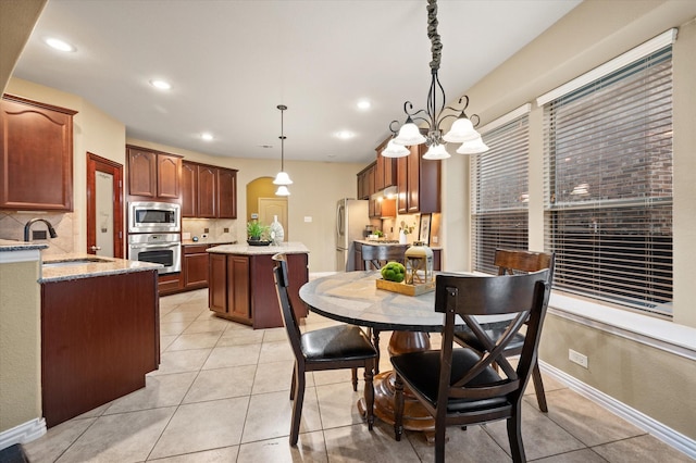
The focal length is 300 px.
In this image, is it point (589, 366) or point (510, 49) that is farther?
point (510, 49)

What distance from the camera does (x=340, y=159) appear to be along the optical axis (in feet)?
22.1

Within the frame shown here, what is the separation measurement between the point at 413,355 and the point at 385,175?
12.2 feet

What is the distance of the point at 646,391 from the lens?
5.61 feet

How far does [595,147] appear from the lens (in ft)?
7.47

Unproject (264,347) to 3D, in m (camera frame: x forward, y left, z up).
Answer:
(2.96, 0.81, -1.13)

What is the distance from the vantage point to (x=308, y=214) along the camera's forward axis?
23.1 feet

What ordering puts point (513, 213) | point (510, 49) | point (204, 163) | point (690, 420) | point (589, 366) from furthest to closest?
point (204, 163), point (513, 213), point (510, 49), point (589, 366), point (690, 420)

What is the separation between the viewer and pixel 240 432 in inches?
68.1

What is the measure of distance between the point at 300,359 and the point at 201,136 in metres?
4.60

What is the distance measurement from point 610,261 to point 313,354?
2.21 meters

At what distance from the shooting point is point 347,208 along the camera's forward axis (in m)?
6.36

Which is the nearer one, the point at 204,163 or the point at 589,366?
the point at 589,366

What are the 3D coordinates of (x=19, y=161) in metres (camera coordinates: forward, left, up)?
(2.75, 2.99, 0.64)

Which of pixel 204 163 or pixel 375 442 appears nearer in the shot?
pixel 375 442

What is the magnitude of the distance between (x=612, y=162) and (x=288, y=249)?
3071mm

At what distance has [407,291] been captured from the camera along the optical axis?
170 centimetres

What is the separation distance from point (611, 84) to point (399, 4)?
160 centimetres

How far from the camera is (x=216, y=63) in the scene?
9.00ft

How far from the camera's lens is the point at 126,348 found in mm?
2109

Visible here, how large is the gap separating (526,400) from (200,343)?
112 inches

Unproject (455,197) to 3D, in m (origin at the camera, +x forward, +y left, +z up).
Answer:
(3.79, -1.34, 0.43)

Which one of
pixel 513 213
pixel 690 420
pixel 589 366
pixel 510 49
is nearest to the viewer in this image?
pixel 690 420
